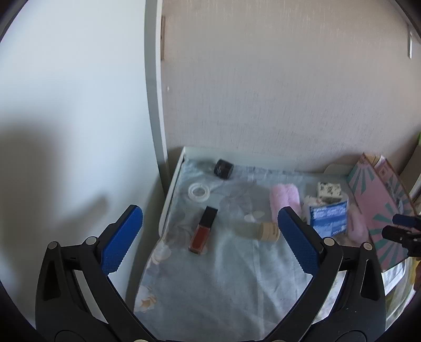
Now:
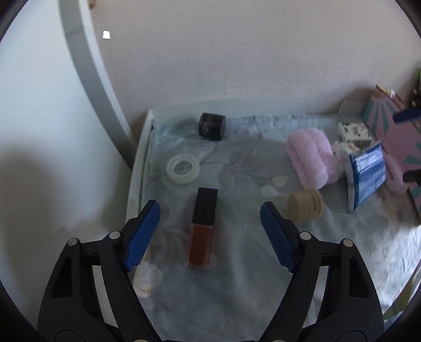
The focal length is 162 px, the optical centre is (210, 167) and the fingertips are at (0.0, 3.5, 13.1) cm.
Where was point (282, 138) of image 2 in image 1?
[269, 186]
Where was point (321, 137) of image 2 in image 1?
[293, 191]
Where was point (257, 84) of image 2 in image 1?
[261, 145]
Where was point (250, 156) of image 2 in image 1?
[244, 194]
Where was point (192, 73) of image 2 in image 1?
[218, 129]
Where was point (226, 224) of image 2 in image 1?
[217, 231]
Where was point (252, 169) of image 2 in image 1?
[243, 202]
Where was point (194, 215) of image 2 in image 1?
[200, 221]
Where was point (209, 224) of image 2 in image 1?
[209, 227]
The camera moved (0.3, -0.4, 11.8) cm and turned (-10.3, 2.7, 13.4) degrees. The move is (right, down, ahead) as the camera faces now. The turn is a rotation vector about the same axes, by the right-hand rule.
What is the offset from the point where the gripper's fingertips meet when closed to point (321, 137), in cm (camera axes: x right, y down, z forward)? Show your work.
Match in image 1: (293, 191)
Lens distortion: too large to triangulate
Estimated depth ≈ 17.7 cm
Right of the camera ≈ 14.7 cm
Down from the camera ≈ -3.9 cm
From the fingertips = (right, down, depth) - fingertips = (14.7, -3.9, 17.7) - (0.0, 3.5, 13.1) = (14.7, -7.4, 4.6) cm
If I closed now, would that point be between the fingertips? no
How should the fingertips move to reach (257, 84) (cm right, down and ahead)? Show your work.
Match in image 1: (261, 145)
Lens distortion: too large to triangulate
Estimated depth ≈ 22.9 cm
Right of the camera ≈ 7.5 cm
Down from the camera ≈ -13.4 cm
From the fingertips = (right, down, depth) - fingertips = (7.5, -13.4, 22.9) - (0.0, 3.5, 13.1) = (7.5, -16.9, 9.8) cm
If I closed now, would that point be between the fingertips? no
